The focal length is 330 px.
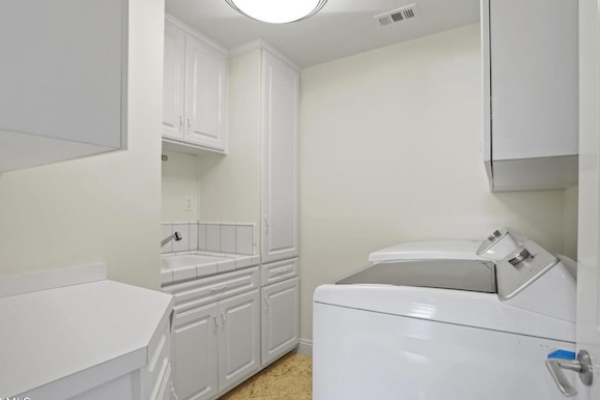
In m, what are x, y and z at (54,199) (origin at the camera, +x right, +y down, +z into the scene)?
(-0.89, 0.00, 1.17)

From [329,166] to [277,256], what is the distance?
0.87m

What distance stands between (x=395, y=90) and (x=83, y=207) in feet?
7.31

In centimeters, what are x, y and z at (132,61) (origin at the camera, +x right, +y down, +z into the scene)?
(-76, -62, 147)

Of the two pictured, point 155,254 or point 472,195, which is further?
point 472,195

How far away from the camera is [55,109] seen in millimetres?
595

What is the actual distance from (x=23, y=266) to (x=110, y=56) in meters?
0.85

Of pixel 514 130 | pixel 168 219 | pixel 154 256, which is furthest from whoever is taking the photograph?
pixel 168 219

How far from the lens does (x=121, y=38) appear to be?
0.72m

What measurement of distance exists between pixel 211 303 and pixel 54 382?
61.4 inches

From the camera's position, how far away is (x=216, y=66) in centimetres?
251

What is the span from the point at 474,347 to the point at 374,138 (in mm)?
1955

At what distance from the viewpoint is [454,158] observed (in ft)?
7.77

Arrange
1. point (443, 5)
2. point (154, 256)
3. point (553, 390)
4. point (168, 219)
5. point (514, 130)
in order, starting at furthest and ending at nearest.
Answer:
1. point (168, 219)
2. point (443, 5)
3. point (154, 256)
4. point (514, 130)
5. point (553, 390)

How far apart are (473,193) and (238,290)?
1.72m

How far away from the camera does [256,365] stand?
2371 millimetres

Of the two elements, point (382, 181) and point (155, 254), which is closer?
point (155, 254)

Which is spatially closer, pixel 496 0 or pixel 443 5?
pixel 496 0

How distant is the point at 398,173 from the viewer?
2552 mm

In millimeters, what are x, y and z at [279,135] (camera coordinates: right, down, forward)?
(-170, -521, 2678)

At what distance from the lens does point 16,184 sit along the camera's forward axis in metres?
1.08

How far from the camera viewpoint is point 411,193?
249 centimetres

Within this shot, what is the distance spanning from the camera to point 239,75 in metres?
2.57
